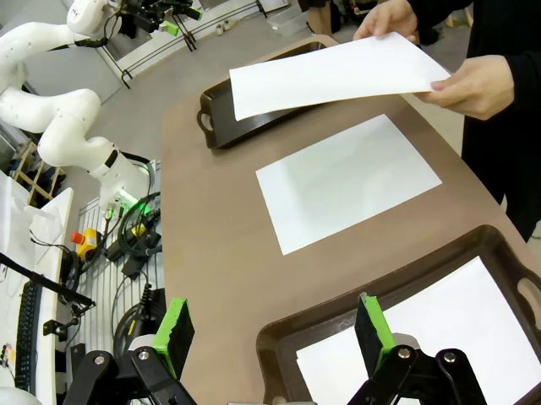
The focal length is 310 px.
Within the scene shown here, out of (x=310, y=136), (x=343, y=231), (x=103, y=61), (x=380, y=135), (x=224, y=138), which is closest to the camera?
(x=343, y=231)

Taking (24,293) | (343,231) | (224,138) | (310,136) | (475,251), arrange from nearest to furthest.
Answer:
(475,251), (343,231), (310,136), (224,138), (24,293)

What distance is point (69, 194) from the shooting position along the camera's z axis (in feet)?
3.593

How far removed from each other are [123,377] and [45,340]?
0.965 m

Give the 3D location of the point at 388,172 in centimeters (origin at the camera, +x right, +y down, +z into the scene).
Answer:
(20.9, -7.3, 51.8)

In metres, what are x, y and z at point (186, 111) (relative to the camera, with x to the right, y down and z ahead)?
(-0.262, -0.313, 0.881)

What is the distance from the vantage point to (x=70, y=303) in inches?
31.86

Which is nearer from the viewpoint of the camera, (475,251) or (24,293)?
(475,251)

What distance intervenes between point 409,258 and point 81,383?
17.49 inches

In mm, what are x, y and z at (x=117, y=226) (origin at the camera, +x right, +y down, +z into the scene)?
(-485, 41, 877)

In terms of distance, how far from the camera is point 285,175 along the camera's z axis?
597 millimetres

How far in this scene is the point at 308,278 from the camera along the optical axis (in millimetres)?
469

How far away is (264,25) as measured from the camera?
3261 millimetres

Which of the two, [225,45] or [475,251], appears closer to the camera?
[475,251]

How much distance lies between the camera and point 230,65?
2.897m

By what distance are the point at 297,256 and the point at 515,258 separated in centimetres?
34.5

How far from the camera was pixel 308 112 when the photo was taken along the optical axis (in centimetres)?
67.5

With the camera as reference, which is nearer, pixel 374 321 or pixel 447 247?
pixel 374 321

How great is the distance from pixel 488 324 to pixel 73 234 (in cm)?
106.0

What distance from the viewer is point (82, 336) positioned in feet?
2.466

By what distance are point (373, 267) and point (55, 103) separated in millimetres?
893

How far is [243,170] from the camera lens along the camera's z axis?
64.5 centimetres

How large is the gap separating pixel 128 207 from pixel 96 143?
0.229 m
